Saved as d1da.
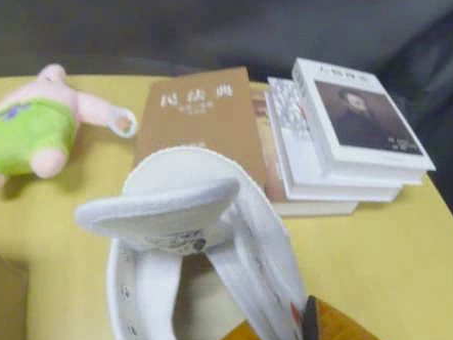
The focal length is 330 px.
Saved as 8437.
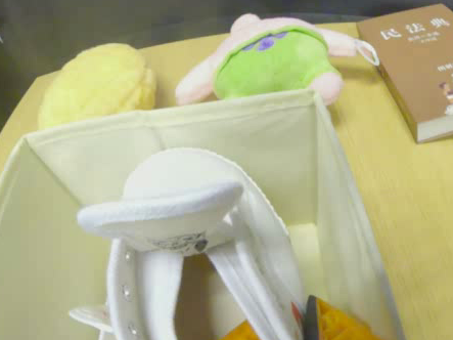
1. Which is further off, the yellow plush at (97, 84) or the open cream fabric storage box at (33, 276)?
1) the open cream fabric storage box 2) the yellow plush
2) the yellow plush
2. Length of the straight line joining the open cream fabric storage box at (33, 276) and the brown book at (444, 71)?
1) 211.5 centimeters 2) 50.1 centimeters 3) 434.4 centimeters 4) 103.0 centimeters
2) 50.1 centimeters
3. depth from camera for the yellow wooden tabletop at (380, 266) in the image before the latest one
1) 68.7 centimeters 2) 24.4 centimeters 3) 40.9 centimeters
3) 40.9 centimeters
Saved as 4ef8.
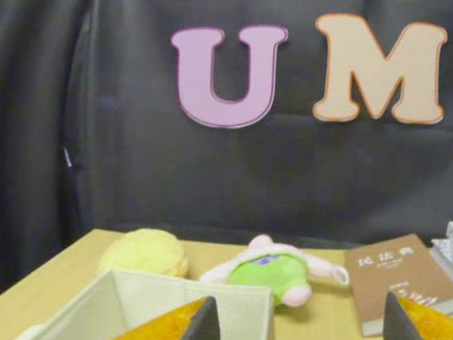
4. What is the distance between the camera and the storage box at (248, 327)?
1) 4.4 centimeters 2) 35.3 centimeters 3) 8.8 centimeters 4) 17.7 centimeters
2) 35.3 centimeters
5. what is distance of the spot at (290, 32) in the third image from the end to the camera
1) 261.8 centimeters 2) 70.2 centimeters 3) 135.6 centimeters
2) 70.2 centimeters
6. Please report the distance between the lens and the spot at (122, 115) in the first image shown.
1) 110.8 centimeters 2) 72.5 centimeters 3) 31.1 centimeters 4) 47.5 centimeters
4) 47.5 centimeters
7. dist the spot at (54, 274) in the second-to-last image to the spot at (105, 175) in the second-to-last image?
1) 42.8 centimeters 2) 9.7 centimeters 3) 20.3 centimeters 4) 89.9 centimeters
2) 9.7 centimeters
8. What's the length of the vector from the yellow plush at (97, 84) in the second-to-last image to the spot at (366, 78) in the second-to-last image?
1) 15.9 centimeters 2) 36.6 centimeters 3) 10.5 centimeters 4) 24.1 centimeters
2) 36.6 centimeters
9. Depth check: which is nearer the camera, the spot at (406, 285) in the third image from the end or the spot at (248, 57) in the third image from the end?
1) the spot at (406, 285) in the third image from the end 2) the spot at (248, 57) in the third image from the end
1) the spot at (406, 285) in the third image from the end
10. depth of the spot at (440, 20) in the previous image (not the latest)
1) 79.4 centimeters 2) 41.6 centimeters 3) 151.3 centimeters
2) 41.6 centimeters
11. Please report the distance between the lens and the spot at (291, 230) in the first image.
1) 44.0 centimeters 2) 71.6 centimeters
1) 44.0 centimeters
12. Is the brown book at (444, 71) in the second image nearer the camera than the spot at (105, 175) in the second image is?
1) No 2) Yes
1) No
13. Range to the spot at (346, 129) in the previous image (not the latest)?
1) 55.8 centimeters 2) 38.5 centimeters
2) 38.5 centimeters
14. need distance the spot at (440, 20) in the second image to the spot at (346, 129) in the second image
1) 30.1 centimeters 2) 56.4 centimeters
1) 30.1 centimeters
